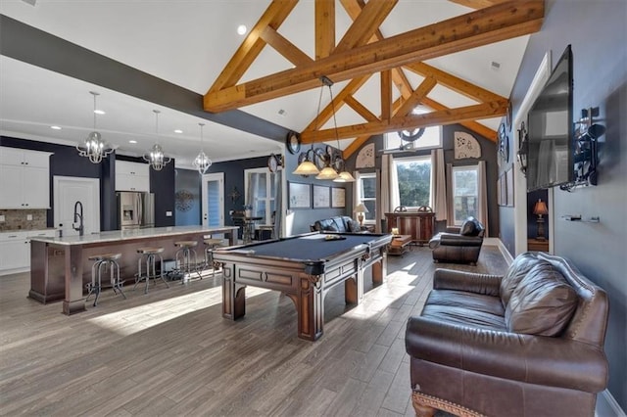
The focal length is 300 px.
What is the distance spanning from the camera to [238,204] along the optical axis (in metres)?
9.19

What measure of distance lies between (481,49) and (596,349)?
455 cm

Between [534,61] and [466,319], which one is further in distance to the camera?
[534,61]

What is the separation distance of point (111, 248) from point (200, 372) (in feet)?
10.5

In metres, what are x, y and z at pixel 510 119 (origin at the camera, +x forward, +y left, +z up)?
(5.17, -3.44, 1.55)

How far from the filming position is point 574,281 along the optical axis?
1599 millimetres

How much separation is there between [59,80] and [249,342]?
12.5 ft

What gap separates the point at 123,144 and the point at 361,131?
5.62m

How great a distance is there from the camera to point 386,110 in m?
6.67

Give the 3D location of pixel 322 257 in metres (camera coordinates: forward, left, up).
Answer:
(2.95, -0.09, -0.49)

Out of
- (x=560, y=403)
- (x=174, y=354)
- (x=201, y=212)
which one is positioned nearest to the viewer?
(x=560, y=403)

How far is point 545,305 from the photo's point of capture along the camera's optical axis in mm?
1508

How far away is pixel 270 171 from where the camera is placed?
27.1 feet

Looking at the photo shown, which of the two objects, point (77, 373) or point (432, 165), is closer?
point (77, 373)

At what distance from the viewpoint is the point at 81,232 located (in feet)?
15.6

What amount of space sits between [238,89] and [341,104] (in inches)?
149

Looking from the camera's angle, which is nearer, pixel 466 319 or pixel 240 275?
pixel 466 319

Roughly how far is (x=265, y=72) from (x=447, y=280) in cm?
465

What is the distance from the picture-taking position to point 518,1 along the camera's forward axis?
295cm

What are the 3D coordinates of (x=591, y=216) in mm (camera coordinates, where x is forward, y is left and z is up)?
(1834, -1718, -52)

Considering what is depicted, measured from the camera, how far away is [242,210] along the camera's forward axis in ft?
29.8

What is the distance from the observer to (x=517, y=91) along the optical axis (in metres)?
4.52

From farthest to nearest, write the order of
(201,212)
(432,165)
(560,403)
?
(201,212) > (432,165) > (560,403)
